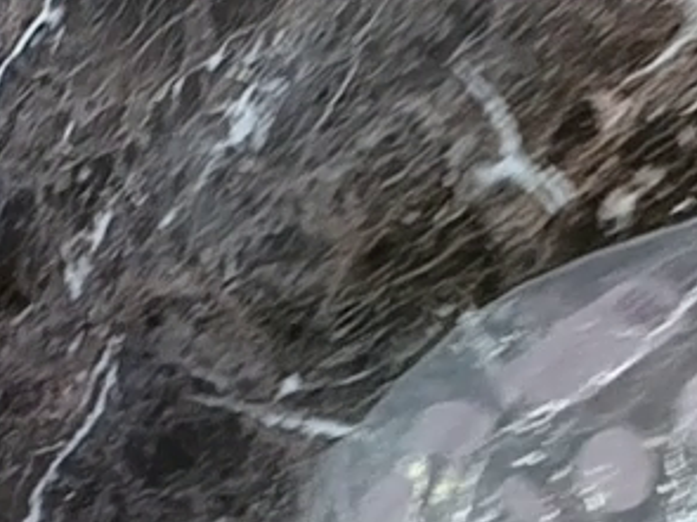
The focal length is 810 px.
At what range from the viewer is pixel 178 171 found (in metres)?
0.35

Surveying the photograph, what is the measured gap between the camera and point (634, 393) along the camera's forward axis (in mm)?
262

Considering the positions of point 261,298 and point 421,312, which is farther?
point 261,298

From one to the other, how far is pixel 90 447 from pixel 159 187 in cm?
12.5

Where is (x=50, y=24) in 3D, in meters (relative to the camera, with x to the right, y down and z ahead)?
(-0.163, -0.122, 0.406)

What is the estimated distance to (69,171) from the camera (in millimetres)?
386

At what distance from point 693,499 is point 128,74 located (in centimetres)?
30.6

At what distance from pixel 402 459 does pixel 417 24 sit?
16.8 centimetres

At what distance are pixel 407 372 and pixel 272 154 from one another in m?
0.11

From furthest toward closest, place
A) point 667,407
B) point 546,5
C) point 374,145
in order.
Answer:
point 374,145
point 546,5
point 667,407

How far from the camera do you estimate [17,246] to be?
397mm

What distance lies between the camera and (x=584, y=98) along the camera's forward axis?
27.9 centimetres

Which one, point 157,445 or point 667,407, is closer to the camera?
point 667,407

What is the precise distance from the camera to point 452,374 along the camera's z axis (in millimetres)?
291

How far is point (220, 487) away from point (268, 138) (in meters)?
0.15

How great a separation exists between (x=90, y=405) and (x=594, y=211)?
0.24 m

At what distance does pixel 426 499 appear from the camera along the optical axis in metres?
0.29

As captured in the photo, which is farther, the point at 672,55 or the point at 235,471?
the point at 235,471

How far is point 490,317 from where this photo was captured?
28.7cm

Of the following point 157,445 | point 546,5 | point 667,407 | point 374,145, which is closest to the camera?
point 667,407

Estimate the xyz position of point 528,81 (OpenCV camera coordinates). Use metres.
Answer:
(0.066, -0.066, 0.289)

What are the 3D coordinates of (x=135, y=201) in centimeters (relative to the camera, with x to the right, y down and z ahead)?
(-9.8, -2.6, 36.4)

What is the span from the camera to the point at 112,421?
360mm
